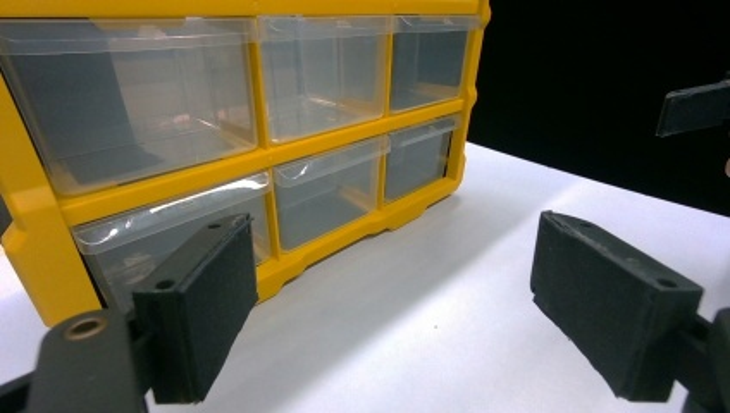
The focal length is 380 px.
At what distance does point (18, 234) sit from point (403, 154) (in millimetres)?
291

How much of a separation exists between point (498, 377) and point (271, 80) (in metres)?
0.246

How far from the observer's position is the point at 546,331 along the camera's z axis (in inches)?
11.03

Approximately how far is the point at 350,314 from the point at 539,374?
137 millimetres

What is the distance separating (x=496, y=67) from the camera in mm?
1063

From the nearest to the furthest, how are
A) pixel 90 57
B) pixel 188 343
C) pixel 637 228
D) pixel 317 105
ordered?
pixel 188 343
pixel 90 57
pixel 317 105
pixel 637 228

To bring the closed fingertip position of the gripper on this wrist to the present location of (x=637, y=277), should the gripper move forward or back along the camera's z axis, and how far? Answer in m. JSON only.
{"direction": "back", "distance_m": 0.055}

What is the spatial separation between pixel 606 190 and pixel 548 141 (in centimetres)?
59.4

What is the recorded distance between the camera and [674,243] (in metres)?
0.388

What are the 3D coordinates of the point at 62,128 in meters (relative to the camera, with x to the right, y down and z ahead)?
(-0.146, -0.038, 0.179)

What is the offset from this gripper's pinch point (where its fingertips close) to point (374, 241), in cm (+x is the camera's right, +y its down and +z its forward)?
(0.0, 2.7, 26.0)

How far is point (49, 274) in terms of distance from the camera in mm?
183

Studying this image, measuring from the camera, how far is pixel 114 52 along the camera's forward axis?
0.173m

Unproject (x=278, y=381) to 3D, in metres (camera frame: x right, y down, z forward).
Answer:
(-0.055, 0.110, 0.236)

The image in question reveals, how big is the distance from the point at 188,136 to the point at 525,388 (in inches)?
10.33

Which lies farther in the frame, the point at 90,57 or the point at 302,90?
the point at 302,90

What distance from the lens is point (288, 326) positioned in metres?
0.275

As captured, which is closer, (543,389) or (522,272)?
(543,389)

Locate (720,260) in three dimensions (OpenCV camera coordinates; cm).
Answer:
(35.0, 5.3, 36.5)

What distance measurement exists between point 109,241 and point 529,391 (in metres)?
0.263

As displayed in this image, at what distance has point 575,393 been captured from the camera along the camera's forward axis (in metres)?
0.236

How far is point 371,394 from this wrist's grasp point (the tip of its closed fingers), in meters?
0.159

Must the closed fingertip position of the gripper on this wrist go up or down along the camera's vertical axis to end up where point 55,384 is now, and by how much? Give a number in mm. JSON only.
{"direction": "down", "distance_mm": 17}

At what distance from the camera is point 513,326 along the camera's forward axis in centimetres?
28.3

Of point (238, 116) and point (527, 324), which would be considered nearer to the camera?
point (238, 116)

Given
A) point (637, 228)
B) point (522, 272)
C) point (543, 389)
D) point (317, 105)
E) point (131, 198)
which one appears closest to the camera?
point (131, 198)

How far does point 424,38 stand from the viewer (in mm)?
331
